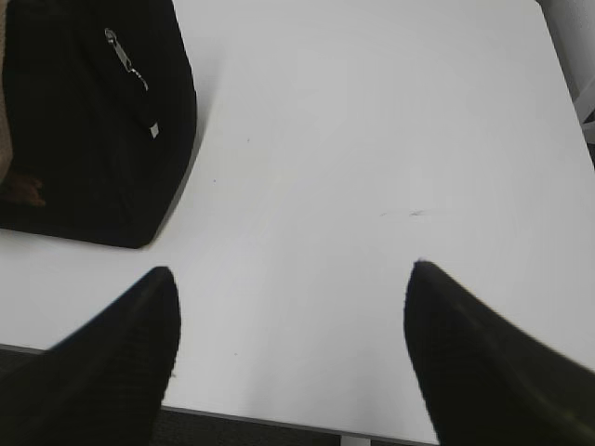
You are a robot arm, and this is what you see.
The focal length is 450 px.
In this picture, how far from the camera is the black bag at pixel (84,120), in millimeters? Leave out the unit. 288
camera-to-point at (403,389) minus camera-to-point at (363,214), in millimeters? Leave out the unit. -83
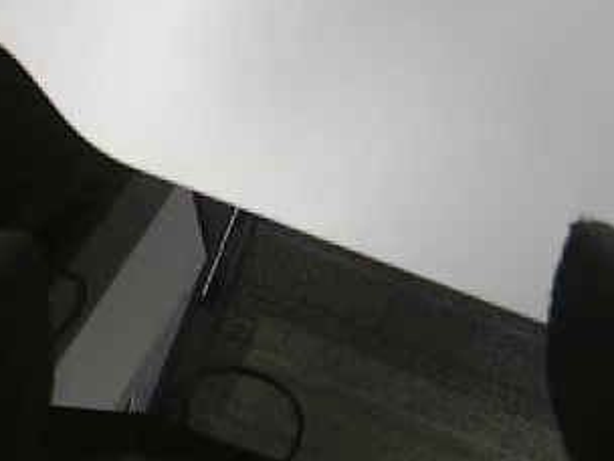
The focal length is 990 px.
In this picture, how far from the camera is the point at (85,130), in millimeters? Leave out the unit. 318
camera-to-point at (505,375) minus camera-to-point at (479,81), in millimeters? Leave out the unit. 809
